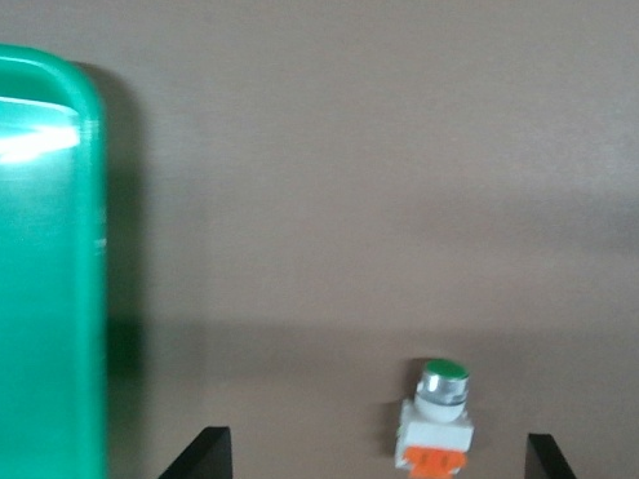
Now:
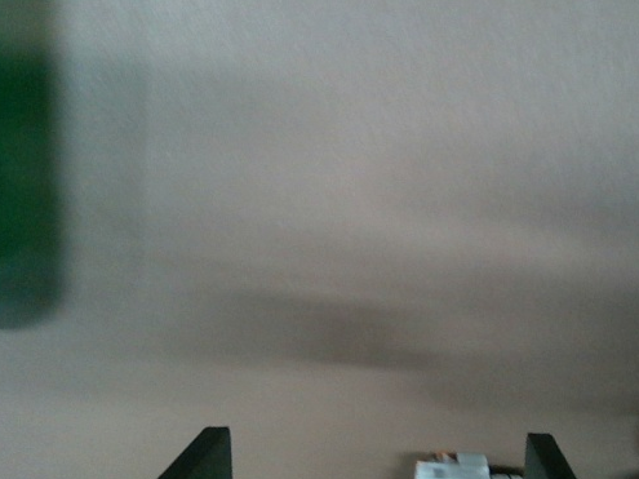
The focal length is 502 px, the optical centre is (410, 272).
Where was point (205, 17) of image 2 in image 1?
[248, 300]
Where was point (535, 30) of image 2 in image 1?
[460, 283]
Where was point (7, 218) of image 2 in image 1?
[111, 440]
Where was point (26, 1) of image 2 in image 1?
[133, 305]
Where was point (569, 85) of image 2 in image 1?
[487, 312]
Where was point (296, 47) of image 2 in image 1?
[308, 310]
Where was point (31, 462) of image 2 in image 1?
out of view
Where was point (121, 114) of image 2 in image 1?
[193, 363]
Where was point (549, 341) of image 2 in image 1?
[500, 476]
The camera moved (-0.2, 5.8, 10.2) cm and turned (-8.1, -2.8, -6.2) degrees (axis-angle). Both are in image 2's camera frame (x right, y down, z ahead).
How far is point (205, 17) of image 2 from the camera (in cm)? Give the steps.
Same point in image 1: (248, 300)
Lens distortion: small
Without the rotation = (248, 300) rotated by (8.1, 2.8, 6.2) degrees = (276, 213)
Shift in y = 213 - 17 = 196 px
Pixels from centre = 213 - 272 = -59 px
Depth = (focal length · move down - pixels from centre · move ahead) / shift = (502 · 5.8 - (-59) · 10.2) / 196 = (2911.6 - (-601.8)) / 196 = 3513.4 / 196 = 17.9 cm
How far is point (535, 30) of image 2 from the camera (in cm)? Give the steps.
Same point in image 1: (460, 283)
Lens distortion: small
Without the rotation = (460, 283) rotated by (8.1, 2.8, 6.2) degrees = (488, 218)
Shift in y = 218 - 30 = 188 px
Pixels from centre = 218 - 272 = -54 px
Depth = (focal length · move down - pixels from centre · move ahead) / shift = (502 · 5.8 - (-54) · 10.2) / 188 = (2911.6 - (-550.8)) / 188 = 3462.4 / 188 = 18.4 cm
